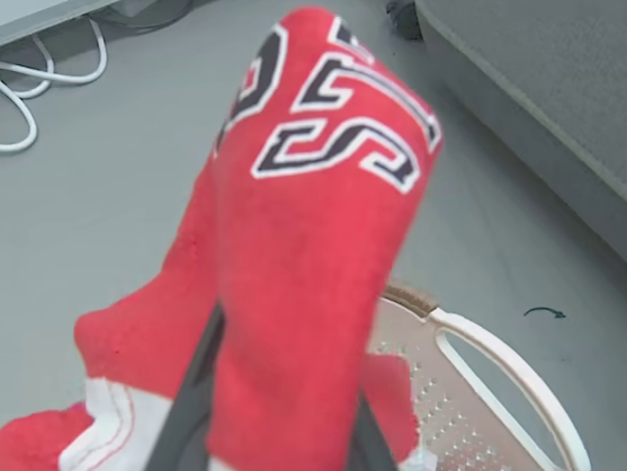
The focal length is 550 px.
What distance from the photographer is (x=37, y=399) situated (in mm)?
422

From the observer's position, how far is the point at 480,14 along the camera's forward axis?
17.89 inches

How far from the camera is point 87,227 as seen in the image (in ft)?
1.678

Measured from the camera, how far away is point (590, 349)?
46.8 centimetres

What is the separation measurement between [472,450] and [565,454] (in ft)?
0.249

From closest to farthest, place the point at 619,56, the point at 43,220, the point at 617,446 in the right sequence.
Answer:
the point at 619,56, the point at 617,446, the point at 43,220

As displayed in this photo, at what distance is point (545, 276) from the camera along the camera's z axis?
504 mm

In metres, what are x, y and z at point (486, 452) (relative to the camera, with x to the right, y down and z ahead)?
(0.101, 0.127, 0.320)

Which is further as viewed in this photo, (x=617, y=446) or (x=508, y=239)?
(x=508, y=239)

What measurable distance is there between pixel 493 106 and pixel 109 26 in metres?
0.458

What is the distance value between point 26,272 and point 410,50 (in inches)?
19.11

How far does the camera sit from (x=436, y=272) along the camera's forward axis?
1.650 ft

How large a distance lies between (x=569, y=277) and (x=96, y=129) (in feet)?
1.607

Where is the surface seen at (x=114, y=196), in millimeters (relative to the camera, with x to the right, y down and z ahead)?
(-195, -38, 532)

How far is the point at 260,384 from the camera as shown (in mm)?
67

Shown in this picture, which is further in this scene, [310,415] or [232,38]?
[232,38]

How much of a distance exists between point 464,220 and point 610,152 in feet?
0.513

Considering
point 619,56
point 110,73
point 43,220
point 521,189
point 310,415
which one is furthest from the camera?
point 110,73

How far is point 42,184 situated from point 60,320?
0.511 ft

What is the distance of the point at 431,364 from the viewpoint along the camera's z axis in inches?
12.82

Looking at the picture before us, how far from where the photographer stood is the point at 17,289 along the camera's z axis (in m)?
0.474

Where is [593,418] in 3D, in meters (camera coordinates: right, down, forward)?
(0.221, 0.144, 0.435)

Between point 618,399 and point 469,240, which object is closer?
point 618,399
